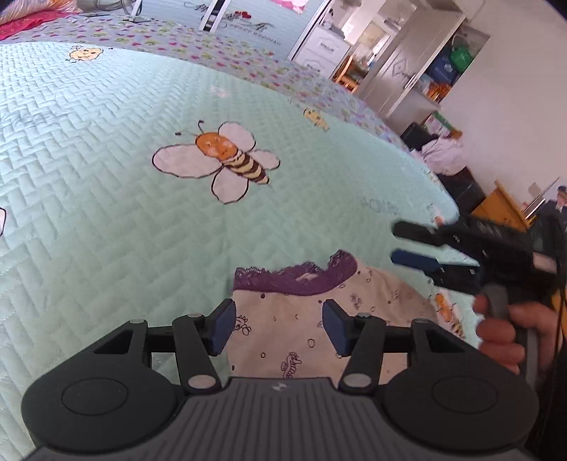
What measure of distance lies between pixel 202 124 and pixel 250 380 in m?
0.357

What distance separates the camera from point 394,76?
2.203 metres

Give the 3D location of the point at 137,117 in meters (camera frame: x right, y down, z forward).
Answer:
(-0.184, -0.160, 0.278)

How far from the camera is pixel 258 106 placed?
1.578 ft

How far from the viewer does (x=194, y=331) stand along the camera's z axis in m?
0.087

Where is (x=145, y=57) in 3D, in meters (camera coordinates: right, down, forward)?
(-0.296, -0.404, 0.423)

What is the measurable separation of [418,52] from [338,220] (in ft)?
9.155

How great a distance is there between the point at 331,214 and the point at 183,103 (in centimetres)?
28.6

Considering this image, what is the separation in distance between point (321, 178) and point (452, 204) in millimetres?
687

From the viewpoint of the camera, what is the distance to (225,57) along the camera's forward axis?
27.24 inches

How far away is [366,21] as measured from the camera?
3198 millimetres

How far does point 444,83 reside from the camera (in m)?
1.876

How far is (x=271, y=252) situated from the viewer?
0.244 metres

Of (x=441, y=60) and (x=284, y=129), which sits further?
(x=441, y=60)

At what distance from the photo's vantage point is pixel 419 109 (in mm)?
2046

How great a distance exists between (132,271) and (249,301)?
0.087m

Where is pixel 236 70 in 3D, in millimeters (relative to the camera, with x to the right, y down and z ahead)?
(-121, -483, 630)

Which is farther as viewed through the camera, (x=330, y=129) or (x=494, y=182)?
(x=494, y=182)

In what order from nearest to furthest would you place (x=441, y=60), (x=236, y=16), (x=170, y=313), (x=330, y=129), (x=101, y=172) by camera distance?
(x=170, y=313) → (x=101, y=172) → (x=330, y=129) → (x=236, y=16) → (x=441, y=60)

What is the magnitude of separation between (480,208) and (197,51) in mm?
1545

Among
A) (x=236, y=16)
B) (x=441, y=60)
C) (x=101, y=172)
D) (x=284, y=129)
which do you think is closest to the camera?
(x=101, y=172)

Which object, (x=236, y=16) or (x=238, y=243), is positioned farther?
(x=236, y=16)

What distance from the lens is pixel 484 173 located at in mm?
1545
